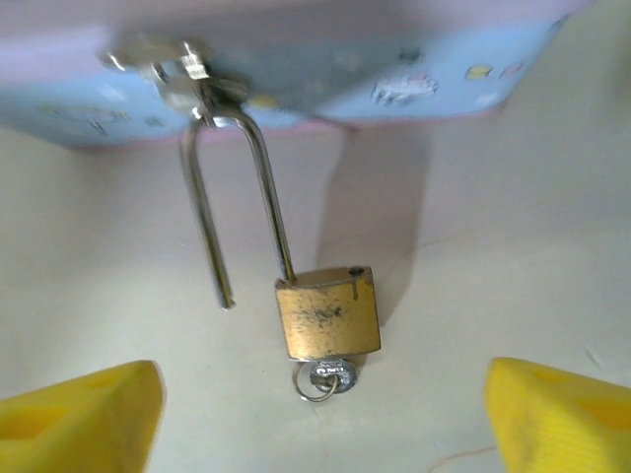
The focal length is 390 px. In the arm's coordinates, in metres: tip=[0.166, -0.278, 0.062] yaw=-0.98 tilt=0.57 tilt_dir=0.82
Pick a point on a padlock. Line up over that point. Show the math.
Padlock: at (327, 314)
Where the gripper would land: (336, 354)
Gap right in the image: about -0.001 m
Gap up in the image: about 0.013 m
Image right, in the arm's axes = (cos(yaw), sin(yaw)) = (cos(-0.98), sin(-0.98)) = (0.557, -0.830)
Image up, in the arm's axes = (-sin(yaw), cos(yaw)) = (0.830, 0.557)
Move = gap right * image right + gap up * image up = -0.001 * (0.557, -0.830) + 0.013 * (0.830, 0.557) = (0.010, 0.008) m
New position = tip + move = (0.166, -0.278) + (0.010, 0.008) = (0.176, -0.270) m
Distance to move = sqrt(0.010^2 + 0.008^2) = 0.013 m
Already lined up (within 0.02 m)? 0.013 < 0.02, so yes
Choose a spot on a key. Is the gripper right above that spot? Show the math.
Key: at (320, 376)
Where the gripper would land: (336, 354)
Gap right in the image: about -0.007 m
Gap up in the image: about -0.010 m
Image right, in the arm's axes = (cos(yaw), sin(yaw)) = (cos(-0.98), sin(-0.98)) = (0.557, -0.830)
Image up, in the arm's axes = (-sin(yaw), cos(yaw)) = (0.830, 0.557)
Move = gap right * image right + gap up * image up = -0.007 * (0.557, -0.830) + (-0.010) * (0.830, 0.557) = (-0.012, 0.000) m
New position = tip + move = (0.166, -0.278) + (-0.012, 0.000) = (0.154, -0.278) m
Distance to move = sqrt((-0.012)^2 + 0.000^2) = 0.012 m
Lined up (within 0.02 m)? 0.012 < 0.02, so yes
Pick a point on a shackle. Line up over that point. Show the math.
Shackle: at (265, 187)
Where the gripper would land: (336, 354)
Gap right in the image: about -0.018 m
Gap up in the image: about 0.051 m
Image right, in the arm's axes = (cos(yaw), sin(yaw)) = (cos(-0.98), sin(-0.98)) = (0.557, -0.830)
Image up, in the arm's axes = (-sin(yaw), cos(yaw)) = (0.830, 0.557)
Move = gap right * image right + gap up * image up = -0.018 * (0.557, -0.830) + 0.051 * (0.830, 0.557) = (0.032, 0.043) m
New position = tip + move = (0.166, -0.278) + (0.032, 0.043) = (0.198, -0.235) m
Distance to move = sqrt(0.032^2 + 0.043^2) = 0.054 m
Already lined up (within 0.02 m)? 0.054 >= 0.02, so no
